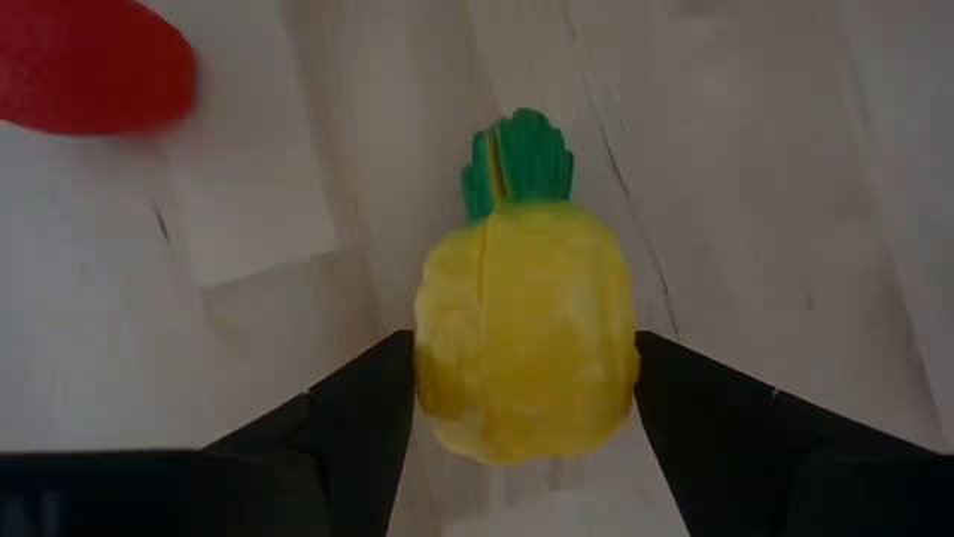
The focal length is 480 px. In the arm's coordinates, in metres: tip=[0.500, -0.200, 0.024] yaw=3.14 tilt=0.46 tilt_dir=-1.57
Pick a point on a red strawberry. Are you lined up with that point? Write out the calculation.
Red strawberry: at (97, 60)
Where the gripper would land: (525, 356)
Gap right in the picture ≈ -0.096 m
Gap up in the picture ≈ 0.067 m
Picture right, in the arm's axes = (cos(yaw), sin(yaw)) = (cos(3.14), sin(3.14)) = (-1.000, 0.002)
Picture up, in the arm's axes = (-sin(yaw), cos(yaw)) = (-0.002, -1.000)
Move = gap right × picture right + gap up × picture up = -0.096 × (-1.000, 0.002) + 0.067 × (-0.002, -1.000) = (0.096, -0.067) m
Goal = tip + move = (0.500, -0.200) + (0.096, -0.067) = (0.596, -0.267) m
Distance to move = √(0.096² + (-0.067)²) = 0.117 m
Lined up (within 0.02 m)? 0.117 ≥ 0.02, so no
